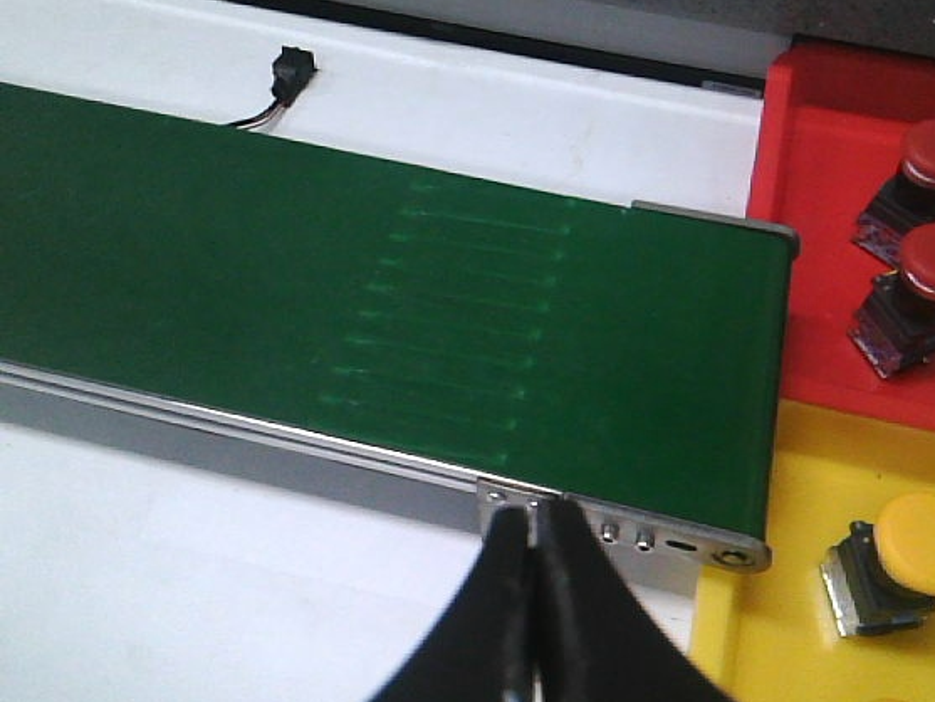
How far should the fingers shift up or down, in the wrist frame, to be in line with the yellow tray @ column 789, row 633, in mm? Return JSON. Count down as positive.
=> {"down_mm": 167}
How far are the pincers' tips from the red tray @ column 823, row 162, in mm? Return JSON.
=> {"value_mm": 442}
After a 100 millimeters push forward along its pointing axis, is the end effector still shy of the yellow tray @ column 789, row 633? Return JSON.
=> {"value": true}
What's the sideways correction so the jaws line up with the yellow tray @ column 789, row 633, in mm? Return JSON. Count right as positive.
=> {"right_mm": 104}
